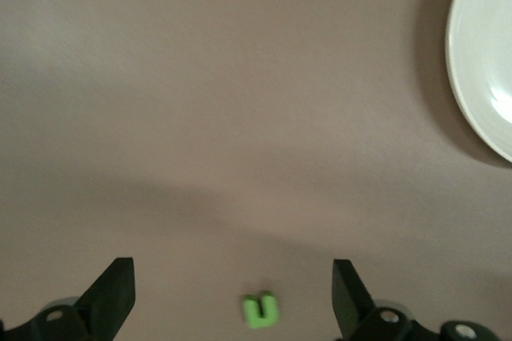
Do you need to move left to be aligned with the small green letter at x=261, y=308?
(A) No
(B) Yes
(A)
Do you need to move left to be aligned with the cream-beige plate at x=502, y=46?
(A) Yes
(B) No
(B)
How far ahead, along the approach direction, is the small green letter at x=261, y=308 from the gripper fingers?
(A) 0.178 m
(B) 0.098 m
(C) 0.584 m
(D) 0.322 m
(B)
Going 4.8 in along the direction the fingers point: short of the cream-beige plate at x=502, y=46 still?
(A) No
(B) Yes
(A)
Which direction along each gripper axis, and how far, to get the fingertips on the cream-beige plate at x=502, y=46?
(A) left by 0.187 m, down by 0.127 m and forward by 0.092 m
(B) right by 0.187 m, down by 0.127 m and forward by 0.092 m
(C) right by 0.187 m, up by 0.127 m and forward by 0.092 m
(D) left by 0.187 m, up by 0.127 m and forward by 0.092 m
(C)
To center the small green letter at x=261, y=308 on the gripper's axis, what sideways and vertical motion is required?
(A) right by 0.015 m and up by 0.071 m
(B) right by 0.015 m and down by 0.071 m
(B)
